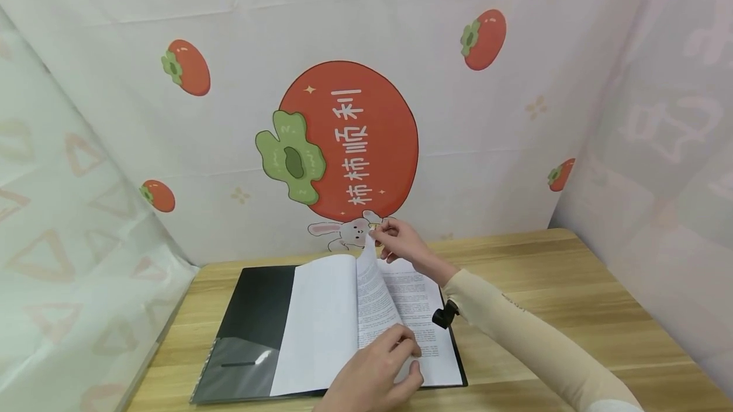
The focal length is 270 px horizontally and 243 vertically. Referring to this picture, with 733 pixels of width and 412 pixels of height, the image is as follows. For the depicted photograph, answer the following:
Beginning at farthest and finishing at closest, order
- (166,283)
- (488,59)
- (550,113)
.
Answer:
1. (166,283)
2. (550,113)
3. (488,59)

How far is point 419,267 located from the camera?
0.462 m

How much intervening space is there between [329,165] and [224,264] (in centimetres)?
44.1

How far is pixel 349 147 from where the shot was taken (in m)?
0.572

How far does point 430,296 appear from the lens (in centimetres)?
60.6

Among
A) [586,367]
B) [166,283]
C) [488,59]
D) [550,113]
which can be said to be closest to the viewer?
[586,367]

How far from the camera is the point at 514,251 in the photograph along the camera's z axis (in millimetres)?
677

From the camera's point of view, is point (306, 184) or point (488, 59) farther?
point (306, 184)

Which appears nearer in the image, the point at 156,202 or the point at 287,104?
the point at 287,104

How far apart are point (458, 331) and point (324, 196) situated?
426 millimetres

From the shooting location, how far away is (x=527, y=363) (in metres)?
0.364

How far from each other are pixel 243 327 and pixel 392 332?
0.628m

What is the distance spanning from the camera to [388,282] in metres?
0.631

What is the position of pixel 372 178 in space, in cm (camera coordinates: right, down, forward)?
(1.3, -6.8, 61.8)

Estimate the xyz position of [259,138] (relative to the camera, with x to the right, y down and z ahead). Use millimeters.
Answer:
(-221, -154, 565)

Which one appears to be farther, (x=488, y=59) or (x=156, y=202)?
(x=156, y=202)

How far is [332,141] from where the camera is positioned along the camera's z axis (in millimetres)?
562

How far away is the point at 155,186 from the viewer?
610 mm

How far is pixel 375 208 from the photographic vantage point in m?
0.668

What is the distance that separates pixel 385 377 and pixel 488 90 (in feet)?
1.808

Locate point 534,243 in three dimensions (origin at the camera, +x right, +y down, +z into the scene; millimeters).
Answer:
(430, 106, 688)

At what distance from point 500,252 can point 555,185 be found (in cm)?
21.8

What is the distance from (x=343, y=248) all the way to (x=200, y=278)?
38.2 cm
